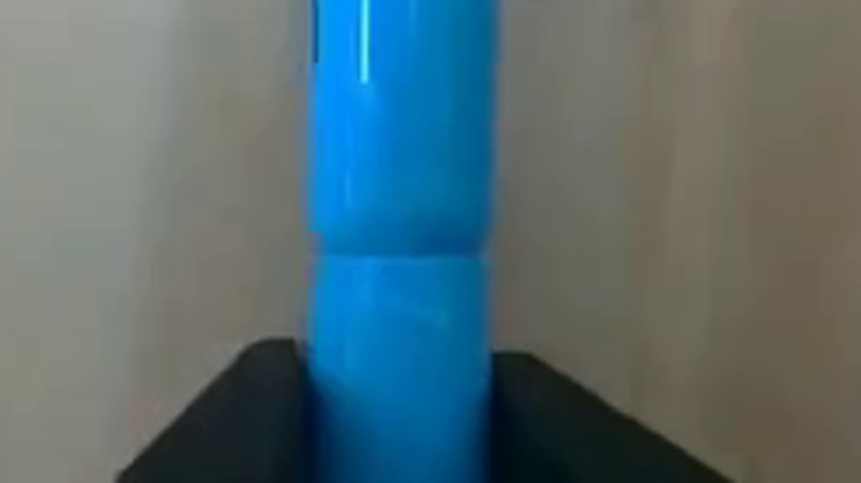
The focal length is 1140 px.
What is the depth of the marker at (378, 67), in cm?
9.4
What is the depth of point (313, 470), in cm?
9.5
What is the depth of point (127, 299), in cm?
10.9
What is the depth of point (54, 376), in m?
0.108
